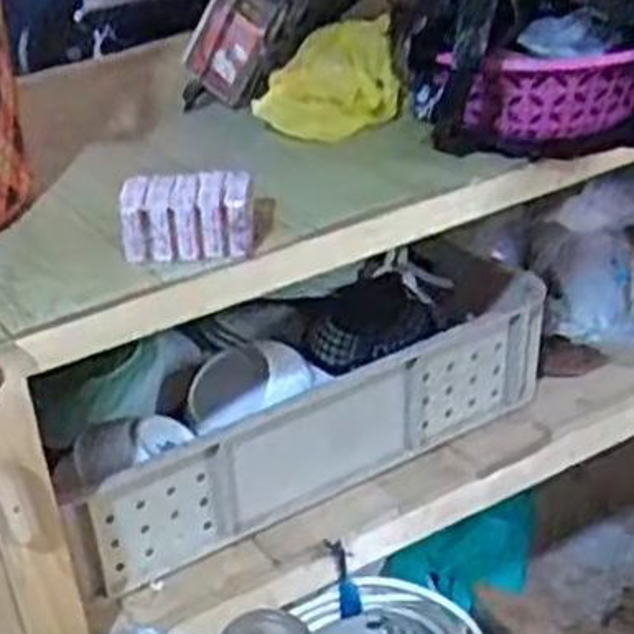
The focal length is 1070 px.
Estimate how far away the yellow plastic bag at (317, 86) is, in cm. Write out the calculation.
Opposite edges: (252, 101), (401, 100)
Actual span ≈ 14.5 cm
Span in pixels = √((401 − 252)² + (101 − 100)²) = 149 px
Distance from the camera = focal length × actual span / span in pixels = 1070 × 14.5 / 149 = 104.1 cm
